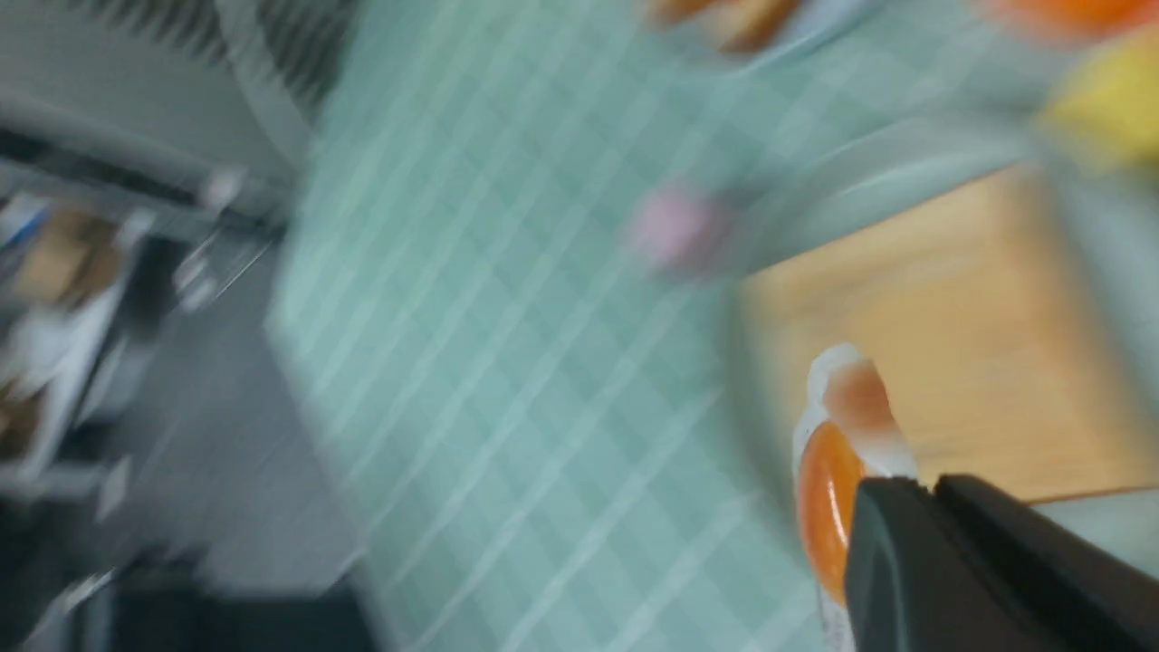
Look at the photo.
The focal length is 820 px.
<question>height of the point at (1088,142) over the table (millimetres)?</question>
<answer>Its height is 20 millimetres.</answer>
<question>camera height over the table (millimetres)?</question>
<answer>The camera is at 314 millimetres.</answer>
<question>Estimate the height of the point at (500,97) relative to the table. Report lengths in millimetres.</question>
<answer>It's 0 millimetres up.</answer>
